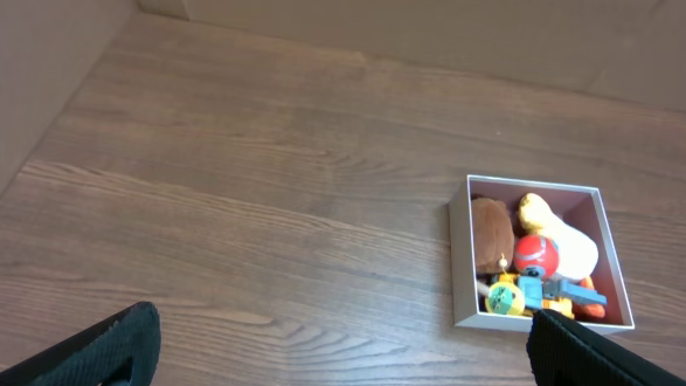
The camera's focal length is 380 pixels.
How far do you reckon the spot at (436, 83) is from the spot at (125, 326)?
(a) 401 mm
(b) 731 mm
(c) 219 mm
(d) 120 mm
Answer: b
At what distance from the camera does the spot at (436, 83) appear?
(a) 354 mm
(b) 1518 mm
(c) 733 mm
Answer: c
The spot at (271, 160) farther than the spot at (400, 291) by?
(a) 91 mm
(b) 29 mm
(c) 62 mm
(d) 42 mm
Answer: a
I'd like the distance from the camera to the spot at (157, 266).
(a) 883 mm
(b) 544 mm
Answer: b
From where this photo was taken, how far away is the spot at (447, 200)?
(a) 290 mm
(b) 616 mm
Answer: b
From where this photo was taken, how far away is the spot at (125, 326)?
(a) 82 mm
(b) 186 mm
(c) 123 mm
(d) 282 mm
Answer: a
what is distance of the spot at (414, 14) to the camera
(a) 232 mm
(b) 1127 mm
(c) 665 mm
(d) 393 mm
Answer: c
